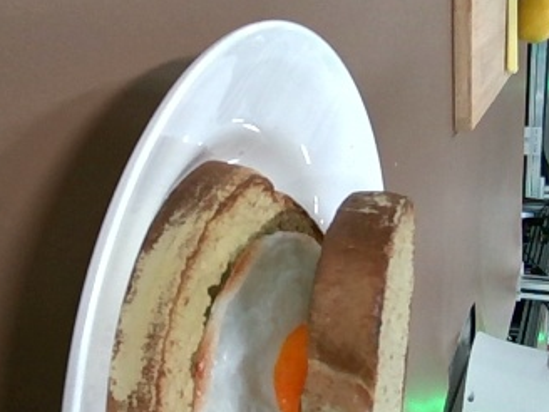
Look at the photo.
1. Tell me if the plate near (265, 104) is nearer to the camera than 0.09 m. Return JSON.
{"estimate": false}
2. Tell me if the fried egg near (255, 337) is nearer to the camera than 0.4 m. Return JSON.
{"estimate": true}
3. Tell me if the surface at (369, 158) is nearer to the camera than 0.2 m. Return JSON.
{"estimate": false}
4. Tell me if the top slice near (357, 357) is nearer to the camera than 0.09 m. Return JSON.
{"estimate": false}
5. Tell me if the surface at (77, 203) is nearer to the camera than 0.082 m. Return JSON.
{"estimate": false}
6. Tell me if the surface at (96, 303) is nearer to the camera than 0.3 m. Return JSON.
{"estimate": true}
